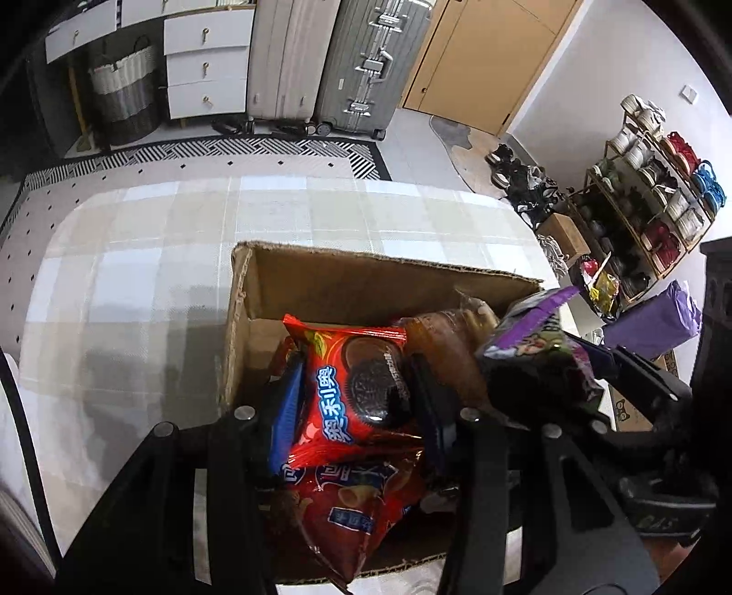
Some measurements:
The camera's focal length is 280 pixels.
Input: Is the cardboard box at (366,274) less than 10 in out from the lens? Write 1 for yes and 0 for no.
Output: 1
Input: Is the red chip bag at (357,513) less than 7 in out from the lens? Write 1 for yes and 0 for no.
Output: 1
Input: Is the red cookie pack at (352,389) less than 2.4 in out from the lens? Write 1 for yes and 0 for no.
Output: 0
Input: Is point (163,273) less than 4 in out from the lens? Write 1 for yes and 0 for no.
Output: 0
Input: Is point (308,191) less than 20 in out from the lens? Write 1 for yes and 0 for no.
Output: 1
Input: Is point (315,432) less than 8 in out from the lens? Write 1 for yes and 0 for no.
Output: 1
